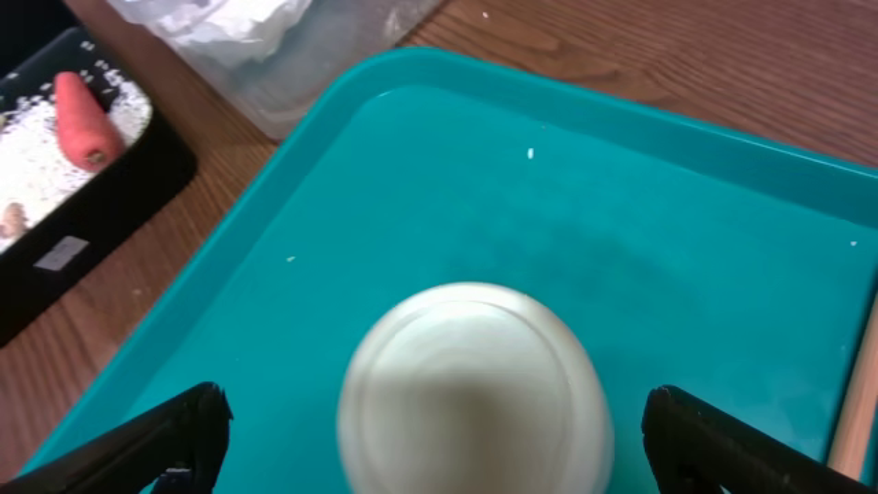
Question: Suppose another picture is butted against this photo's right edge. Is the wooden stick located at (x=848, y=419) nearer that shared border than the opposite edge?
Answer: Yes

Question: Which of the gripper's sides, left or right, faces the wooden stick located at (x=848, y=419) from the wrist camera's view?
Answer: Right

